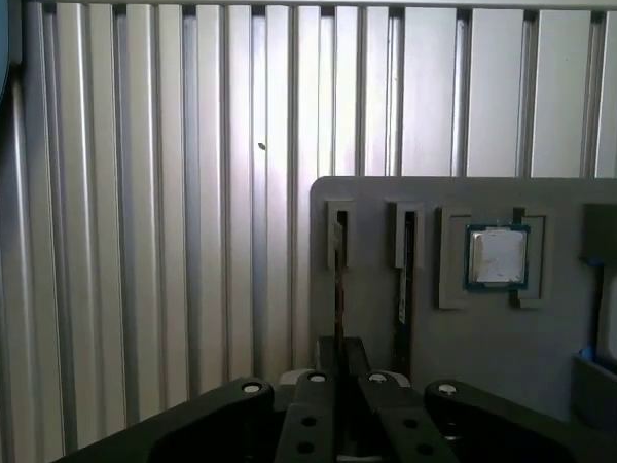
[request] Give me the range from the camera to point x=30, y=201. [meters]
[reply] It's roughly 0.238 meters from the lens.
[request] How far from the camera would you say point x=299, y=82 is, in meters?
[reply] Around 0.236 meters.
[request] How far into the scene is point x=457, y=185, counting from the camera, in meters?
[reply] It's about 0.233 meters away.
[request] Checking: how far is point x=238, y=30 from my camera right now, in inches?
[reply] The depth is 9.2 inches.
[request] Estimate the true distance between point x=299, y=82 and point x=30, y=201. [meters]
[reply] Looks like 0.173 meters.
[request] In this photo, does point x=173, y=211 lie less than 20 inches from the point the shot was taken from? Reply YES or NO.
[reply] YES.
